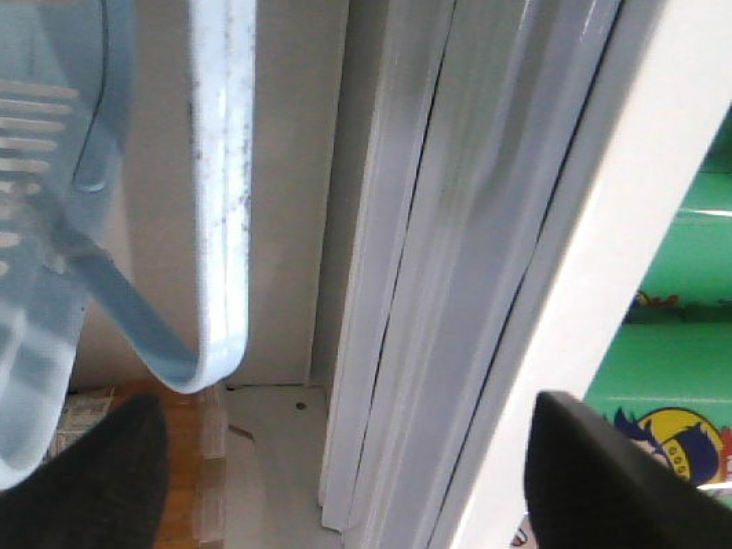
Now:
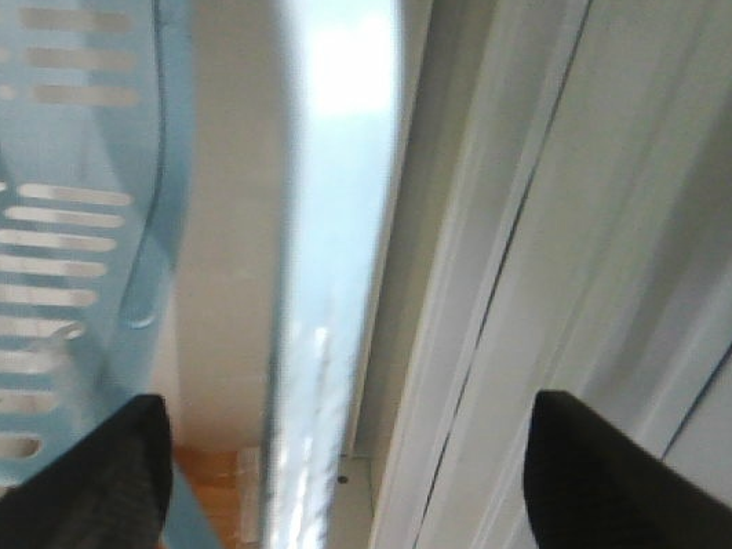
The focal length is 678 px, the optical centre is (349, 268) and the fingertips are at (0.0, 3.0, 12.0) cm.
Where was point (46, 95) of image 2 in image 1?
out of view
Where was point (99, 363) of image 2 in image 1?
[57, 211]
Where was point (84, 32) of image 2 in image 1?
out of view
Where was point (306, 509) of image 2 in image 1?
[228, 190]
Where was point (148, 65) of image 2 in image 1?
out of view
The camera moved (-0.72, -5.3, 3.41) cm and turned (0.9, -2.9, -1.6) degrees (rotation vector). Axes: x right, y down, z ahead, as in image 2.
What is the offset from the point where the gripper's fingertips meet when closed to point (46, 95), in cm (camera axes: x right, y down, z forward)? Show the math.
Match in image 1: out of view, so can't triangulate
Estimated depth ≈ 31.8 cm
Right of the camera ≈ -14.1 cm
Down from the camera ≈ -8.0 cm
From the fingertips = (right, down, depth) - fingertips = (-14.1, -8.0, 31.8) - (0.0, 3.0, 12.0) = (-14.1, -11.0, 19.8) cm
Between the fingers? no
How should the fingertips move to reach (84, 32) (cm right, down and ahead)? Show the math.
Match in image 1: out of view, so can't triangulate
Estimated depth ≈ 29.7 cm
Right of the camera = (x - centre x) · depth / focal length = (84 - 349) · 29.7 / 678 = -11.6 cm
Down from the camera = (y - centre y) · depth / focal length = (32 - 268) · 29.7 / 678 = -10.3 cm
From the fingertips = (right, down, depth) - fingertips = (-11.6, -10.3, 29.7) - (0.0, 3.0, 12.0) = (-11.6, -13.3, 17.7) cm
Between the fingers? no
